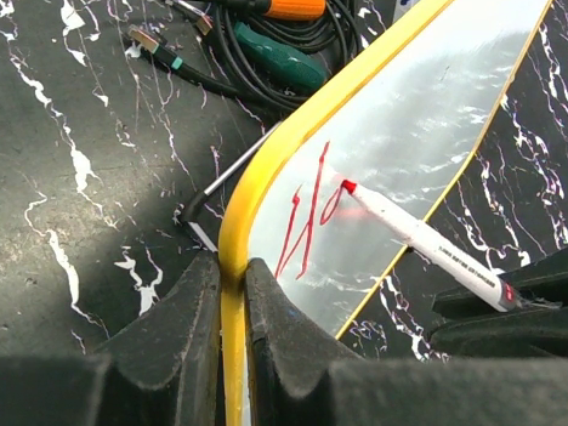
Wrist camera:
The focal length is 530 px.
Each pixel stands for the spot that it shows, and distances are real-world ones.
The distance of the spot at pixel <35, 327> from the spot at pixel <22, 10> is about 0.209 m.
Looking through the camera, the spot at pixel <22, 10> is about 0.334 m away.
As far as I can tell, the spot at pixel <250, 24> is 0.425 m from the camera.
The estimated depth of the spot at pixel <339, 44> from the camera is 0.481 m.
